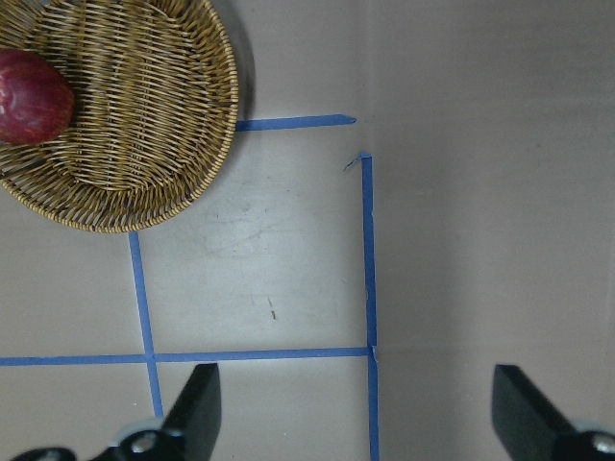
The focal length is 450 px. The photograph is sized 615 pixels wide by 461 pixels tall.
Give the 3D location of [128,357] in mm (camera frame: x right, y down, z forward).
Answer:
(-193, 133, 472)

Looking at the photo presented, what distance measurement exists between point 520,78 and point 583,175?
10.9cm

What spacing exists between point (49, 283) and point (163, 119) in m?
0.211

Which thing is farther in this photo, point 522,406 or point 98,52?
point 98,52

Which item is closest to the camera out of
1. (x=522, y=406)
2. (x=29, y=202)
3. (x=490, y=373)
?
(x=522, y=406)

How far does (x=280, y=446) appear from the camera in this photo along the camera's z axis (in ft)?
1.597

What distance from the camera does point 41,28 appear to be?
39.8 centimetres

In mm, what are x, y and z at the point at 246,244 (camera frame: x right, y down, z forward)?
(-63, 12, 441)

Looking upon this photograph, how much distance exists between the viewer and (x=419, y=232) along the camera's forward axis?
432 millimetres

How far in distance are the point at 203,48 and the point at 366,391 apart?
37.1cm

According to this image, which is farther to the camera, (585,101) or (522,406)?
(585,101)

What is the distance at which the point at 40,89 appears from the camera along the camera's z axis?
35.8cm

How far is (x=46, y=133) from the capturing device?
0.377m

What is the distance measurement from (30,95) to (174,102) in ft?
0.372

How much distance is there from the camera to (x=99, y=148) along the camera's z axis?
1.380ft

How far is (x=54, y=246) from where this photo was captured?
449 mm

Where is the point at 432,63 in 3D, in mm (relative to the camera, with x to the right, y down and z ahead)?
(110, -151, 400)

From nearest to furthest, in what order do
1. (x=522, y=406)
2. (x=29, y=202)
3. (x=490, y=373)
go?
(x=522, y=406)
(x=29, y=202)
(x=490, y=373)

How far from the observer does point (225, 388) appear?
47.5 centimetres

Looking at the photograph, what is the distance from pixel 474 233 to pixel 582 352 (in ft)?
0.560

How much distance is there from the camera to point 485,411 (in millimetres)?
469

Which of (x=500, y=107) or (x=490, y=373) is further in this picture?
(x=490, y=373)

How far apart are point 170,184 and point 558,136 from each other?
0.362 meters
